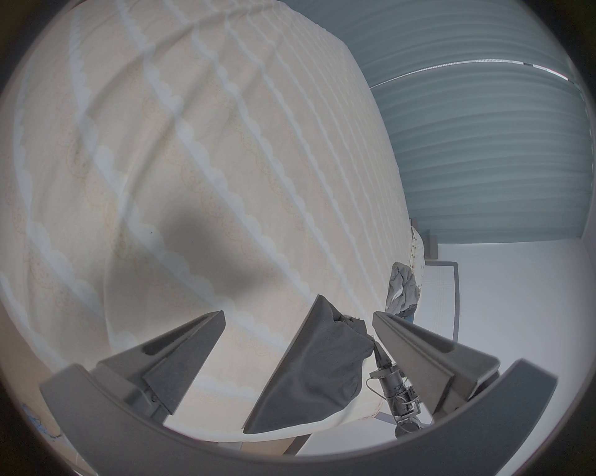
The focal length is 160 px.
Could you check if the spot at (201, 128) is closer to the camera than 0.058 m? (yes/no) no
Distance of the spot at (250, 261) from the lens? Measured from the camera, the spot at (250, 261) is 16.1 cm away.
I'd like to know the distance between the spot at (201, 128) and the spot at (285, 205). The real-world distance between the spot at (201, 128) and the spot at (285, 205) is approximately 12.5 cm.
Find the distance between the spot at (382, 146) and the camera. From the lens, the spot at (382, 146) is about 65.0 cm away.
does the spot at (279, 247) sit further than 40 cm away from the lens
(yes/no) no
